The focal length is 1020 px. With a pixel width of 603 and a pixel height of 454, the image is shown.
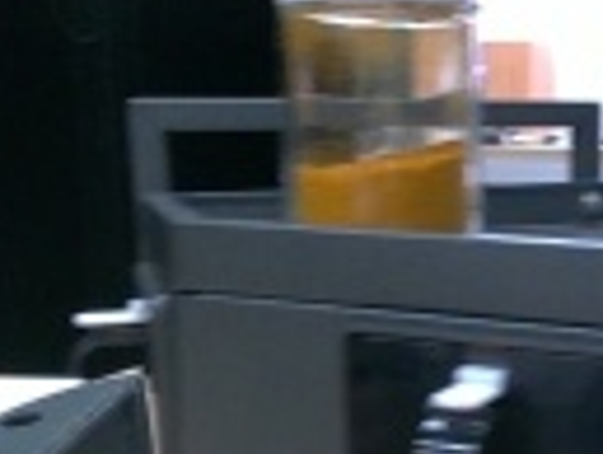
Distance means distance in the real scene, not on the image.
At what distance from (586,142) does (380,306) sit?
0.589ft

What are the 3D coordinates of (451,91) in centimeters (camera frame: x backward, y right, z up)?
(-24.7, 3.6, 3.2)

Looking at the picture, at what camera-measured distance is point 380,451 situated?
0.221 metres

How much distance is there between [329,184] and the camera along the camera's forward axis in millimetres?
249

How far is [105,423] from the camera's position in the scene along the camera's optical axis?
8.7 cm

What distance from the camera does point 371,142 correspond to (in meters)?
0.245

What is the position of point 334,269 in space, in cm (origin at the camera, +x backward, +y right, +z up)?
(-22.9, 0.8, -0.9)

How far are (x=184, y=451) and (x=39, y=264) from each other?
1.567 m

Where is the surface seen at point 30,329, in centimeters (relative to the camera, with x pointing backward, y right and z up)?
(-177.9, -41.9, -17.2)

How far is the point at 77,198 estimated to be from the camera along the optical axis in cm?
175.4

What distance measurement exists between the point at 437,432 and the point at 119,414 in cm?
11.5

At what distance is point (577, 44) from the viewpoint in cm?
394.4

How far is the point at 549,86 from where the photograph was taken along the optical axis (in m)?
3.984

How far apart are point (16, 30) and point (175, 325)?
1.599m

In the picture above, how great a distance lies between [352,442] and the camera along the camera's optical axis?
8.87 inches

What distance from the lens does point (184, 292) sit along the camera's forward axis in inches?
10.06
